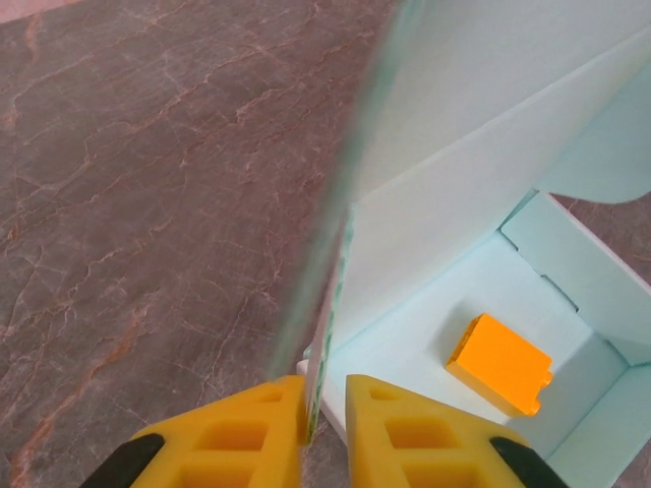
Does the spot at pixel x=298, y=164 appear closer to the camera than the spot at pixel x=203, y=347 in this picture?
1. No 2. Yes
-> 1. No
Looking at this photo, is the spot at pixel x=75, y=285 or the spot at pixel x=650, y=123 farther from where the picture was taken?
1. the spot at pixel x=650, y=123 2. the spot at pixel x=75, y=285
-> 2. the spot at pixel x=75, y=285
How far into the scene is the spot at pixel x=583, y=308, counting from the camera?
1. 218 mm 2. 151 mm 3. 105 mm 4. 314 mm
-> 1. 218 mm
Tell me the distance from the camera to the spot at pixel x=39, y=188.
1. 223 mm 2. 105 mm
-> 1. 223 mm
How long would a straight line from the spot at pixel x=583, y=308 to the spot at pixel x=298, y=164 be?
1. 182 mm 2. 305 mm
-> 1. 182 mm
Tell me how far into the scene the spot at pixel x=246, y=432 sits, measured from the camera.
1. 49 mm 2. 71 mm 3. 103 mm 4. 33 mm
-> 2. 71 mm
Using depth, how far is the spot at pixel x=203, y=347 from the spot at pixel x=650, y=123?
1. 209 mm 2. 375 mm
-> 1. 209 mm
